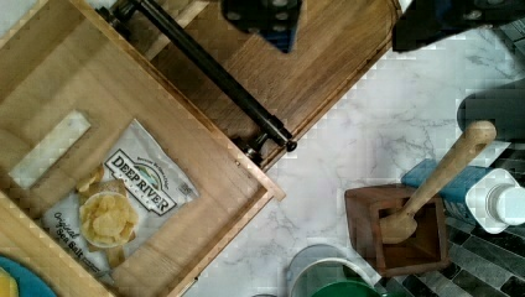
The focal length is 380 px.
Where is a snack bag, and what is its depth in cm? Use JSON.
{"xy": [123, 201], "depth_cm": 48.7}
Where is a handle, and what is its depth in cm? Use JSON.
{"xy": [478, 136], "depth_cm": 29.5}
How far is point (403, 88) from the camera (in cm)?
56.5
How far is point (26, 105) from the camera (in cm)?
51.6
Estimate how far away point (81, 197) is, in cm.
48.7
